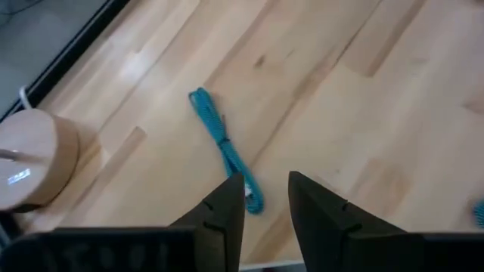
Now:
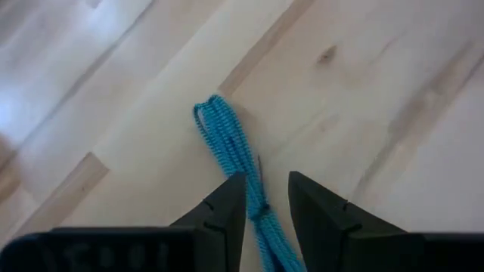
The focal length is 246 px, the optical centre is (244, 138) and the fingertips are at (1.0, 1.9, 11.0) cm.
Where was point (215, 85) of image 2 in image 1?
[201, 82]
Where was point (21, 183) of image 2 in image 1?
[102, 146]
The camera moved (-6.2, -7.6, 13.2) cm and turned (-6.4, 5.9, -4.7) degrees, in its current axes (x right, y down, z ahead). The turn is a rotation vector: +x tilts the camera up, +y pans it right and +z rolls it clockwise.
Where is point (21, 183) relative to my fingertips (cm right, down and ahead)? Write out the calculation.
In image 1: (102, 146)
Lens distortion: small
Corrected for the turn = (102, 146) rotated by (6.4, -5.9, 4.7) degrees = (66, 104)
Shift in y = 104 - 183 = -79 px
Pixels from centre = 104 - 138 = -34 px
Depth = (focal length * move down - pixels from centre * move ahead) / shift = (246 * (-7.6) - (-34) * 13.2) / (-79) = (-1869.6 - (-448.8)) / (-79) = -1420.8 / (-79) = 18.0 cm
Right of the camera ~ -16.5 cm
Down from the camera ~ 3.4 cm
Offset = (right, down, depth) - fingertips = (-16.5, 3.4, 18.0) - (1.0, 1.9, 11.0) = (-17.5, 1.5, 7.0) cm
Between the fingers? no
